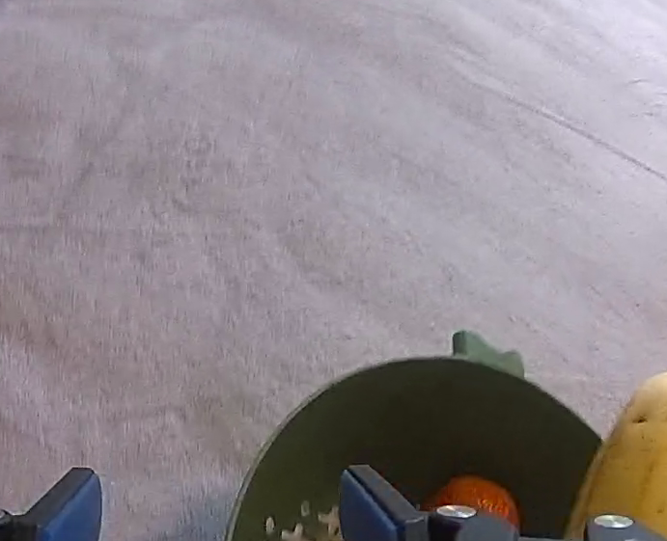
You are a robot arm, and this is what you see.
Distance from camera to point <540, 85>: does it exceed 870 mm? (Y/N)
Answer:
N.
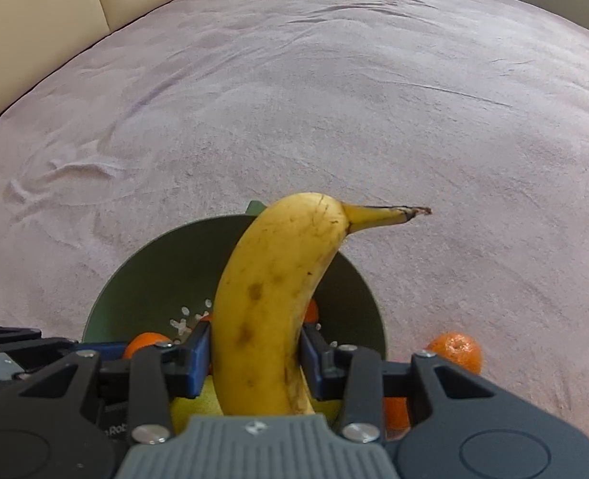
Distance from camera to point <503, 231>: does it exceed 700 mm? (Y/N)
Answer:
N.
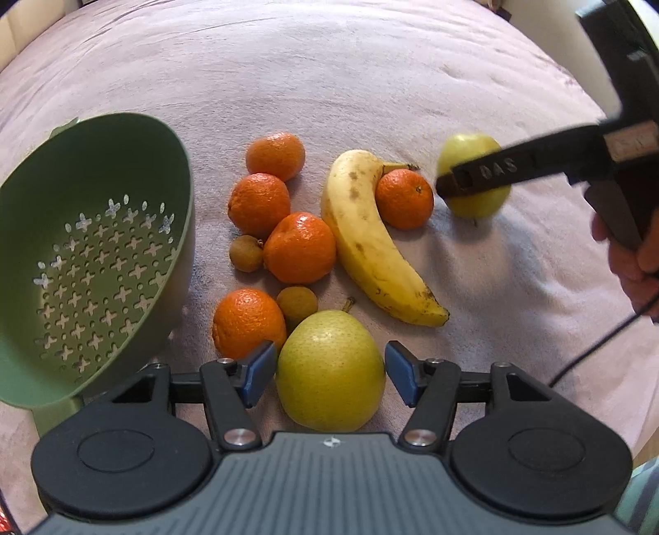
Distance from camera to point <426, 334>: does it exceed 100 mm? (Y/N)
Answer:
Y.
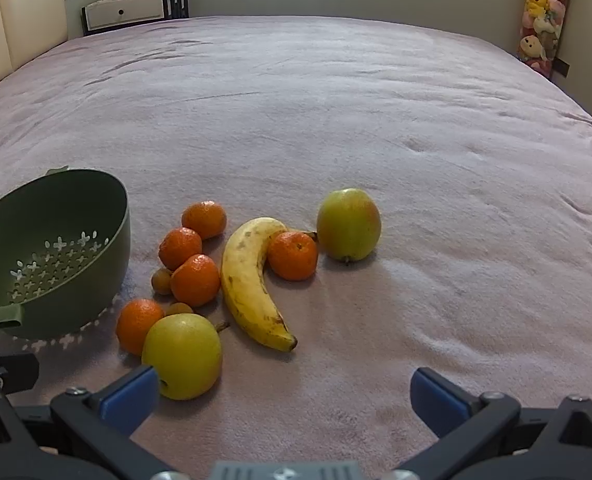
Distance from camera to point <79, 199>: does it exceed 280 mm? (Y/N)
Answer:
Y.
